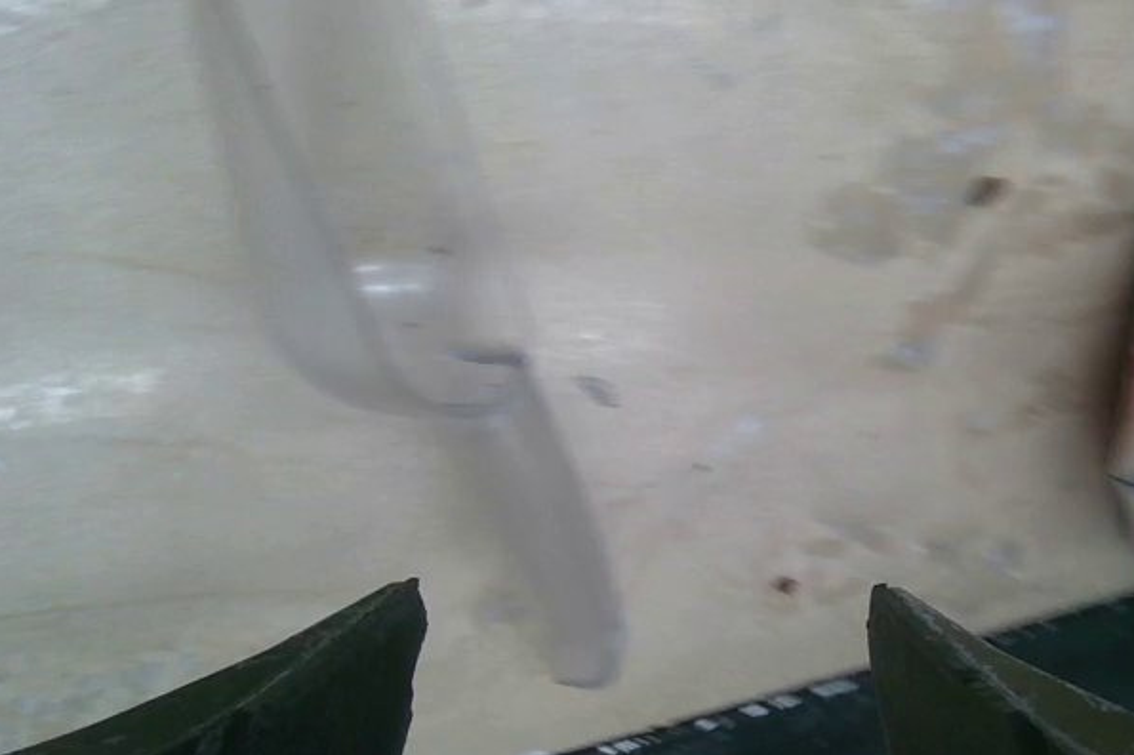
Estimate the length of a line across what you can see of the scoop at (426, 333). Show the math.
Real size: about 5.6 cm
Edge pixels: (303, 373), (515, 305)
Size in the image = sqrt((515 - 303)^2 + (373 - 305)^2) = 223 px
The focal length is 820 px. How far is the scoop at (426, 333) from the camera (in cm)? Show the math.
Distance = focal length * real size / size in the image = 820 * 5.6 / 223 = 20.6 cm
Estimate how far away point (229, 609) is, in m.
0.225
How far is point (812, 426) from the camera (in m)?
0.275
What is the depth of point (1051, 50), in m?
0.247
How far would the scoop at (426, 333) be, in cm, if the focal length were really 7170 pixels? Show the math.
Distance = focal length * real size / size in the image = 7170 * 5.6 / 223 = 180.1 cm
